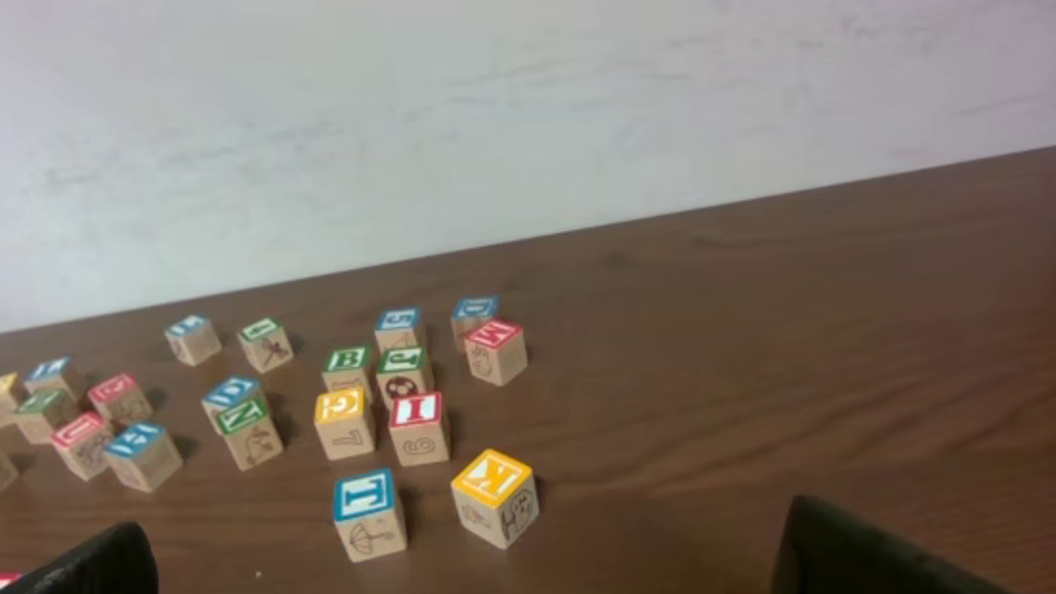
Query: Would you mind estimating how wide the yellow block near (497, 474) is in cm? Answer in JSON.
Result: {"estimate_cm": 2.8}
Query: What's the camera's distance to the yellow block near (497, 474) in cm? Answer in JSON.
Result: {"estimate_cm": 30.4}
